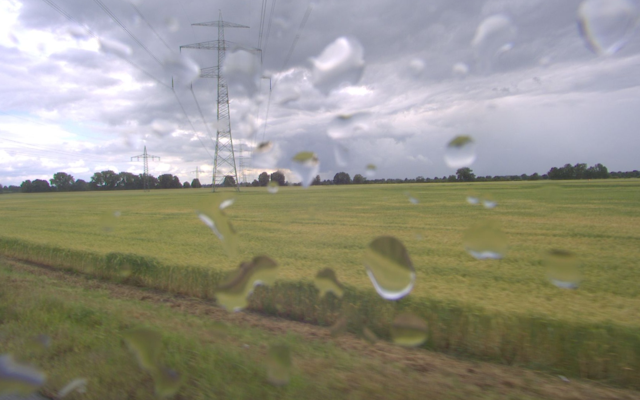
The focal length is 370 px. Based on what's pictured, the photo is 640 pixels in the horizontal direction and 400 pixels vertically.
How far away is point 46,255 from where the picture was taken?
12.0 metres

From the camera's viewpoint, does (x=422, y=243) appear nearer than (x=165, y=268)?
No

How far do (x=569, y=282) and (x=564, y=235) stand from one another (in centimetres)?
918

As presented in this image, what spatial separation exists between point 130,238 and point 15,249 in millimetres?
3911

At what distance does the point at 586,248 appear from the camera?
12.1 m

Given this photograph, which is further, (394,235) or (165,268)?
(394,235)

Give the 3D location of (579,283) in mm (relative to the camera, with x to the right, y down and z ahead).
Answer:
(5028, 1557, 7333)

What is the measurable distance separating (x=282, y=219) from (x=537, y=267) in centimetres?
1658

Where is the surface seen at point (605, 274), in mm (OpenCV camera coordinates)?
(6160, 1544, 8164)

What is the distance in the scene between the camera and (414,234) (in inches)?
634

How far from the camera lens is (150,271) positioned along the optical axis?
8924 millimetres

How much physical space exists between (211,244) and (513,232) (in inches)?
502

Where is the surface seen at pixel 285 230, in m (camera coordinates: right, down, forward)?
(-1.61, 1.36, 17.32)

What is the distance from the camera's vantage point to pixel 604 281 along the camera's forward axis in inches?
293

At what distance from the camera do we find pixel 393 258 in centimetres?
1015

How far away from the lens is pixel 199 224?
2184 centimetres

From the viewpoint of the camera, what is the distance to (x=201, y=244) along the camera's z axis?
503 inches

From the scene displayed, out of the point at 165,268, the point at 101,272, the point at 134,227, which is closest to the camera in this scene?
the point at 165,268

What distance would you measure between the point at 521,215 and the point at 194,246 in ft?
72.0

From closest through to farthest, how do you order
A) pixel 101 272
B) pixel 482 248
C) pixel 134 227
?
pixel 101 272, pixel 482 248, pixel 134 227

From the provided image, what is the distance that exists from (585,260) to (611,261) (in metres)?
0.59

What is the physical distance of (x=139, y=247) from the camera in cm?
1188
